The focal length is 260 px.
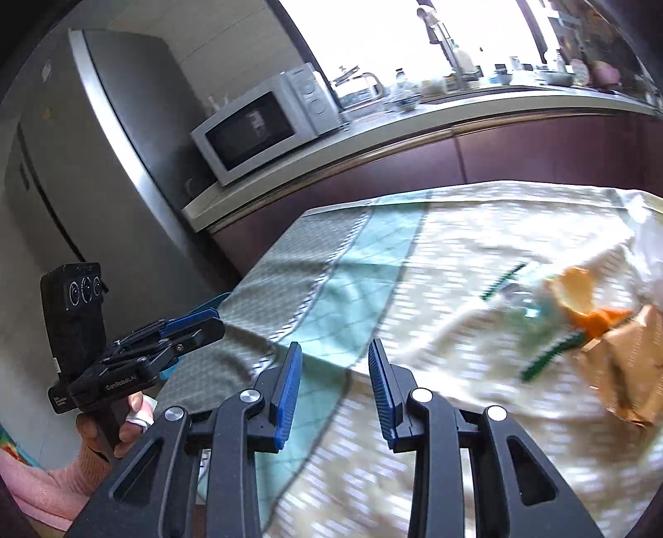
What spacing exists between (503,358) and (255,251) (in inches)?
27.21

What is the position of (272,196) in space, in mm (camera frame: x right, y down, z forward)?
(-156, -228, 608)

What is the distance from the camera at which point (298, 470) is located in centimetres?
14.1

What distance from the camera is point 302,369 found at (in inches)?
8.14

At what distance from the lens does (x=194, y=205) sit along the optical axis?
65.9 centimetres

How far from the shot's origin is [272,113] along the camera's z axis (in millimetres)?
619

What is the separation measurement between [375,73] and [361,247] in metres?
0.895

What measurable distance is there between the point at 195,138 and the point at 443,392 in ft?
3.056

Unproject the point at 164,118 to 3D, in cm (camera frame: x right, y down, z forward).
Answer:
(-59.0, -58.5, 59.3)

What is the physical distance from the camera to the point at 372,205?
0.373m

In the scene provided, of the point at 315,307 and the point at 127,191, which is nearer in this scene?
the point at 315,307

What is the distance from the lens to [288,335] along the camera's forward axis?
9.51 inches

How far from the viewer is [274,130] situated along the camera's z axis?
0.656m

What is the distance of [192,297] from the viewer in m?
0.714

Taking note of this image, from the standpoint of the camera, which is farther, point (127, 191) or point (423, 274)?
point (127, 191)

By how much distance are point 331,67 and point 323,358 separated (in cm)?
118.3

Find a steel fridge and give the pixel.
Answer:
[83,166]

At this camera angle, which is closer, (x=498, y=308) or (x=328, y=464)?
(x=328, y=464)
